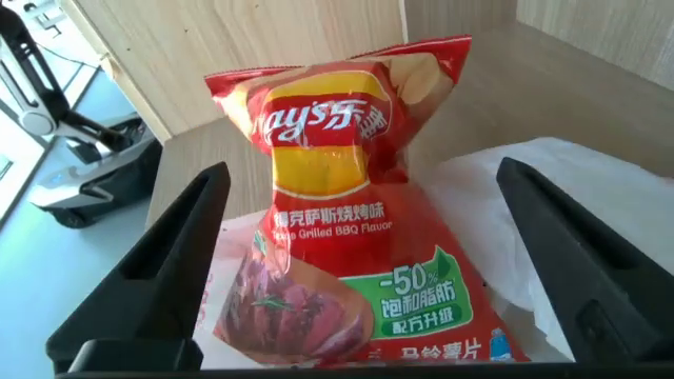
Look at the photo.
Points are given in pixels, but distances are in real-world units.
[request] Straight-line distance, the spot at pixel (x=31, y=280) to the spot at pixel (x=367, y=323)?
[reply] Roughly 166.5cm
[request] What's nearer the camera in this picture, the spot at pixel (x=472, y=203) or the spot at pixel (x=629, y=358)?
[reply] The spot at pixel (x=629, y=358)
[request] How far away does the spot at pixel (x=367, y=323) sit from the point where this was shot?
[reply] Roughly 15.5cm
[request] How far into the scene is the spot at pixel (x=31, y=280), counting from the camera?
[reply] Roughly 130.3cm
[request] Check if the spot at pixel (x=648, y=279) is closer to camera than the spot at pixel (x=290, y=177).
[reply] Yes
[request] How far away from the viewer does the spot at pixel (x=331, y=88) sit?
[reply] Roughly 17.0cm
